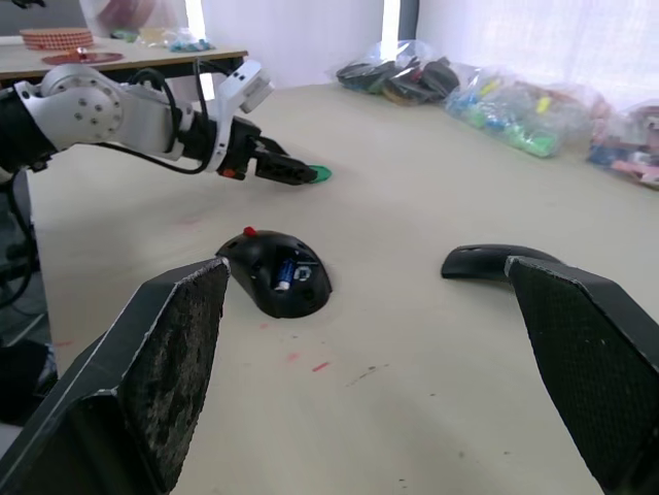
[INFO] dist point (53,266) to the battery at (283,273): 21.0 centimetres
[INFO] d(point (432,70), point (249,150)): 55.3 centimetres
[INFO] point (581,32) depth (from camera): 70.6 centimetres
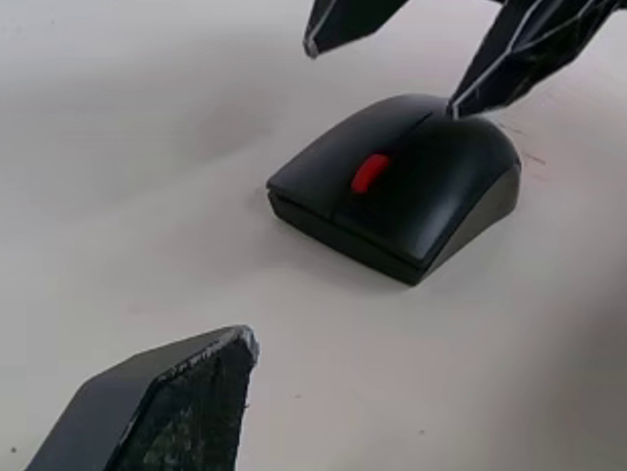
[INFO] dist the smooth black mouse cover at (453,165) to point (309,467): 11.4 centimetres
[INFO] d(point (226,439), point (321,260)): 14.9 centimetres
[INFO] point (309,467) depth (from camera): 17.2 centimetres
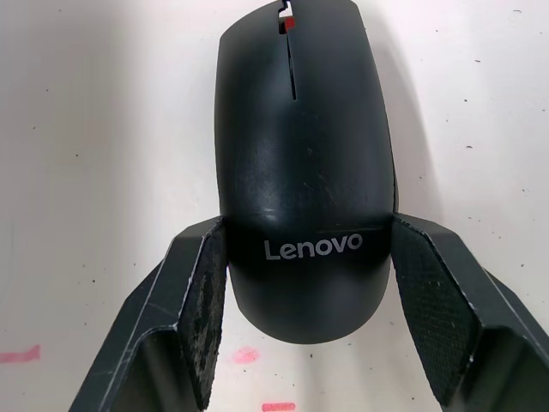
[INFO] dist point (322,16) to point (110,45): 9.9 centimetres
[INFO] d(point (358,166), the mouse cover at (305,162)): 1.4 centimetres
[INFO] the mouse cover at (305,162) depth (from camera): 8.8 centimetres
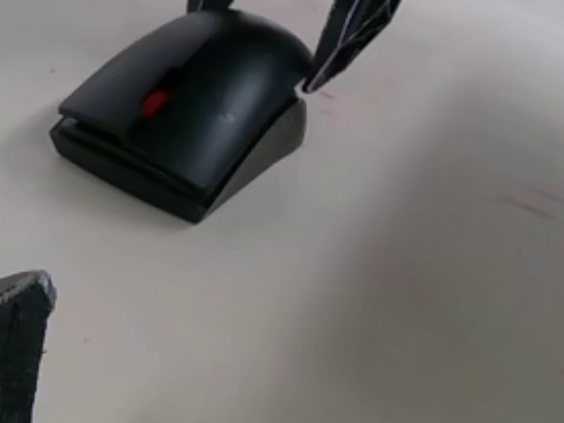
[INFO] dist point (434,311) to the red wheel at (152,101): 10.5 centimetres
[INFO] d(point (397,125), point (142,325)): 18.0 centimetres
[INFO] point (434,311) depth (from camera): 24.0 centimetres
